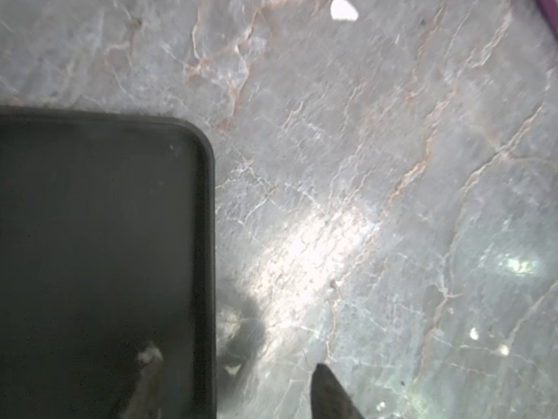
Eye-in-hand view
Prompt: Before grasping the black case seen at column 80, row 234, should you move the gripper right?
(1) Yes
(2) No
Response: 2

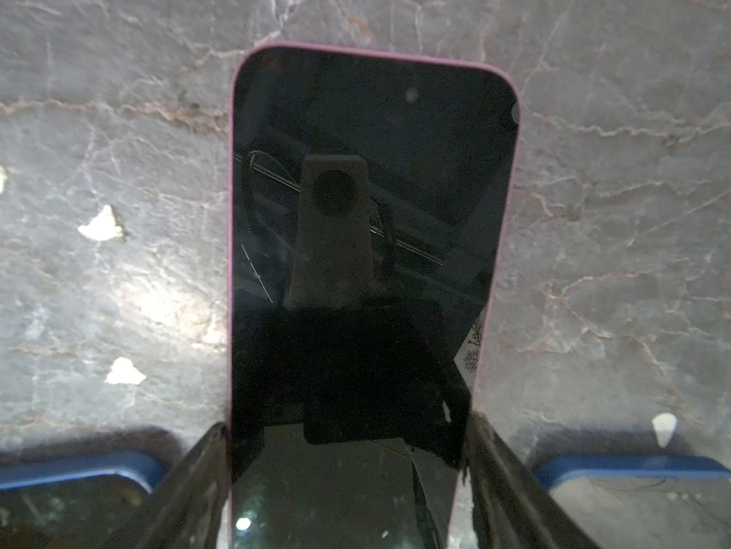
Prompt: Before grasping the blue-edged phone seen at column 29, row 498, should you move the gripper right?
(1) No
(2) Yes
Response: 1

